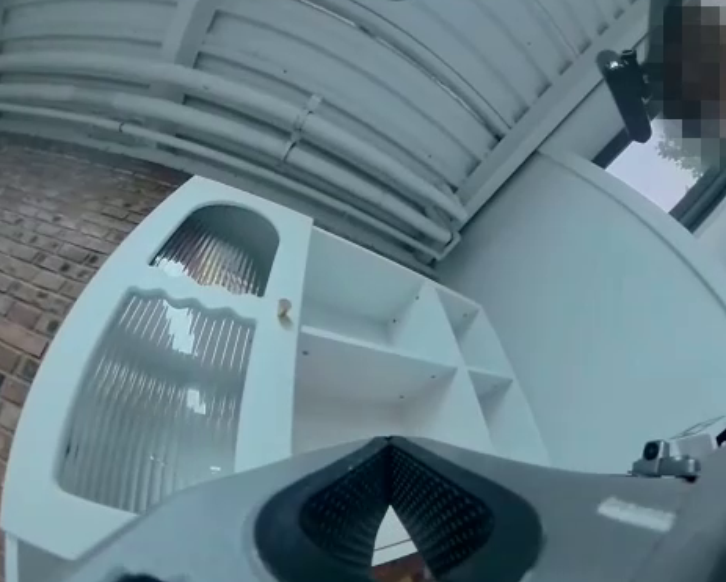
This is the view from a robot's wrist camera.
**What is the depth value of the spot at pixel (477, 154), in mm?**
About 1389 mm.

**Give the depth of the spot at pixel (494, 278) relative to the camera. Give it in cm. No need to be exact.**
About 121 cm.

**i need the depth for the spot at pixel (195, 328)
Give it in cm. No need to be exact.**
About 33 cm.

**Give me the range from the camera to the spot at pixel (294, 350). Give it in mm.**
About 311 mm.

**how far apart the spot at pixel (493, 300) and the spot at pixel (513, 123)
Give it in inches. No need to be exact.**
About 46 in.

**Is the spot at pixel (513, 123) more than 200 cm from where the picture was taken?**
No.

